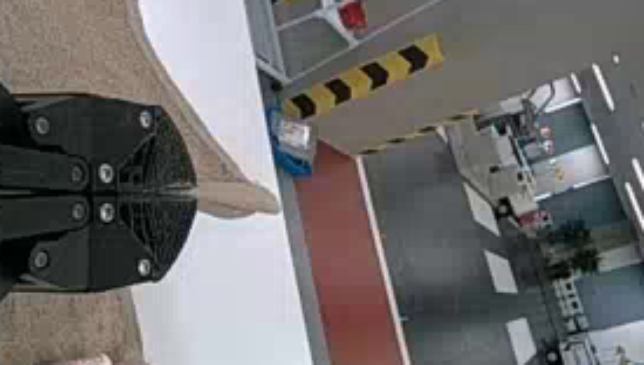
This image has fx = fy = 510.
Quick check: how far is the surface at (495, 310) from the surface at (485, 335)?
Answer:
0.91 m.
is the surface at (525, 342) further away than 11 m from cam
Answer:
No.
quick q: the surface at (485, 335) farther from cam than the surface at (425, 12)?
Answer:
Yes.
How far into the scene is the surface at (361, 106), counting from the camera?
Answer:
2.50 m.
